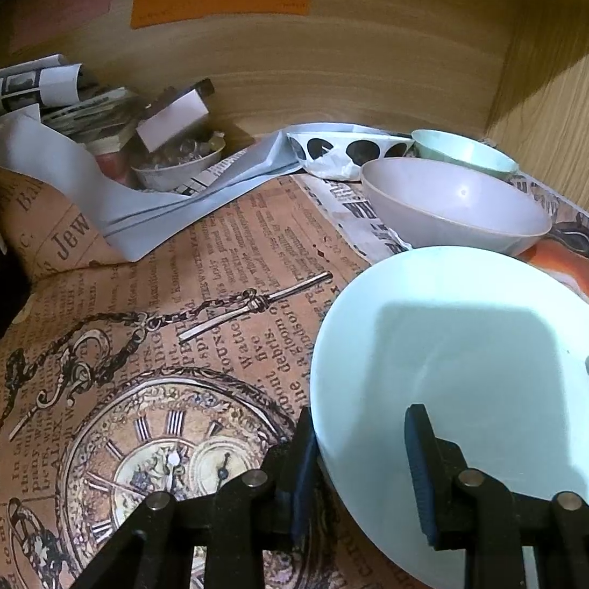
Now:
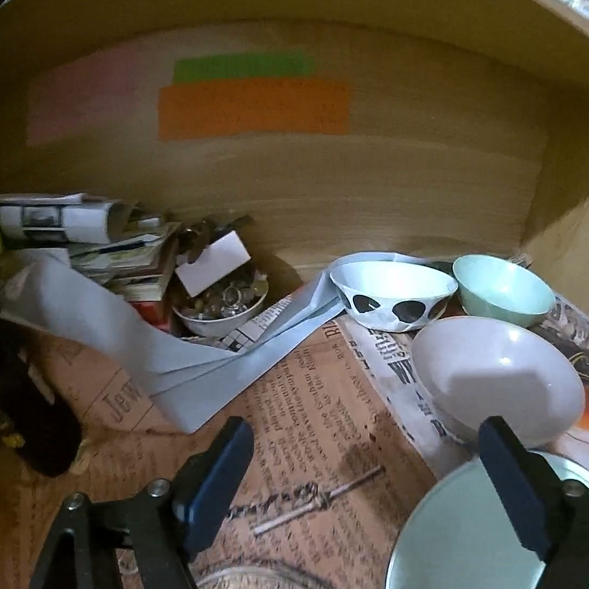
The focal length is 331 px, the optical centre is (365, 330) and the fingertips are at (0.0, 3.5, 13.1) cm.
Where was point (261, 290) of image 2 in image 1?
[218, 145]
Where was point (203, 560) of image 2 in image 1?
[121, 377]
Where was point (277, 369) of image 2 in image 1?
[228, 208]
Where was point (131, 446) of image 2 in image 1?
[73, 284]
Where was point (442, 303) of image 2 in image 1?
[398, 150]
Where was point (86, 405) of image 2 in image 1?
[36, 249]
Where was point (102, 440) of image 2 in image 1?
[47, 286]
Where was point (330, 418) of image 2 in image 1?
[277, 241]
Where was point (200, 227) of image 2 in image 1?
[162, 96]
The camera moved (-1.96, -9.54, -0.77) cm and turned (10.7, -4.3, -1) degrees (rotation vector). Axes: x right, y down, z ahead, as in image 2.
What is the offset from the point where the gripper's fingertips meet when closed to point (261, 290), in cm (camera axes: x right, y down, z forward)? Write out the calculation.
Same point in image 1: (218, 145)
Lens distortion: too large to triangulate
Depth by eye ≈ 32.4 cm
Right of the camera ≈ -10.6 cm
Down from the camera ≈ -4.0 cm
Offset = (right, down, depth) − fingertips = (-10.6, -4.0, 32.4) − (0.0, 3.5, 13.1) = (-10.6, -7.5, 19.3) cm
If I closed now, would that point be between the fingertips? no
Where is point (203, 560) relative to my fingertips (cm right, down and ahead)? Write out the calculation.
Same point in image 1: (121, 377)
Lens distortion: too large to triangulate
Depth by eye ≈ 15.2 cm
Right of the camera ≈ -10.2 cm
Down from the camera ≈ 14.5 cm
Offset = (right, down, depth) − fingertips = (-10.2, 14.5, 15.2) − (0.0, 3.5, 13.1) = (-10.2, 11.0, 2.1) cm
If I closed now, would that point be between the fingertips? no
